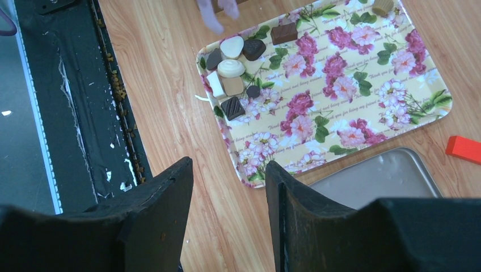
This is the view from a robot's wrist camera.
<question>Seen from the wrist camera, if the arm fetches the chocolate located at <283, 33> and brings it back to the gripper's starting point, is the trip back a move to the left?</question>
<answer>yes</answer>
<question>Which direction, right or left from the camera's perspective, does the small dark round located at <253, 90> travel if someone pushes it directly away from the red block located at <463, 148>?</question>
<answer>left</answer>
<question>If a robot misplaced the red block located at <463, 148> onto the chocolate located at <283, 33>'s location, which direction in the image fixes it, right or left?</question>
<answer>right</answer>
